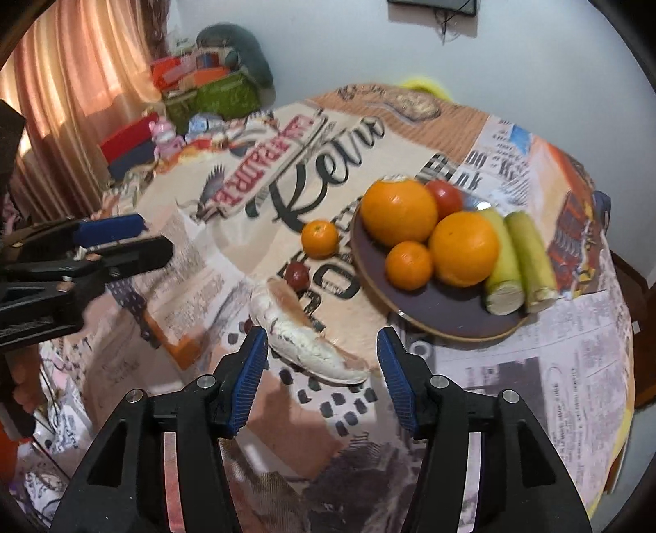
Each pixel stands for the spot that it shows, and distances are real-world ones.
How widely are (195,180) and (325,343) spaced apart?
0.284 m

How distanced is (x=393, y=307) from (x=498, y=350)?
102 millimetres

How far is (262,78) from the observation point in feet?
3.738

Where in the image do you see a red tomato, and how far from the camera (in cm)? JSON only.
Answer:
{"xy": [444, 196], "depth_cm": 21.5}

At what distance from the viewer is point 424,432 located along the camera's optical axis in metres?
0.061

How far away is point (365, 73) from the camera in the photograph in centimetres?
98.8

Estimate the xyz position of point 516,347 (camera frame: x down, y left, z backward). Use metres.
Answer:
(0.064, -0.167, -0.161)

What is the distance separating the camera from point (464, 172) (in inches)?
12.31

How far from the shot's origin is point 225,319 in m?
0.194

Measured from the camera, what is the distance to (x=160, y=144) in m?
0.685

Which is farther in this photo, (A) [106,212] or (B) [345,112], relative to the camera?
(A) [106,212]

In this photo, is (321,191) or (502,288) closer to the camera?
(502,288)

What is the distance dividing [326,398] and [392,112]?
455 millimetres

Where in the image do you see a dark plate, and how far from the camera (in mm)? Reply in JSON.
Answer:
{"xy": [447, 316], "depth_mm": 179}

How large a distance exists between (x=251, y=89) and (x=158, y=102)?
0.604 m

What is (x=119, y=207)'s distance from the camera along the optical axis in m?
0.459

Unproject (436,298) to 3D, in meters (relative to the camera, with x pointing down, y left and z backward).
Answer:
(0.022, -0.095, -0.193)

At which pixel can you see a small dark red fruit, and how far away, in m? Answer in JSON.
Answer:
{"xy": [297, 275], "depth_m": 0.206}

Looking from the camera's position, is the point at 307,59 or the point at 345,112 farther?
the point at 307,59

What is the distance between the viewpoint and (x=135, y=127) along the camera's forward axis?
65.0 cm
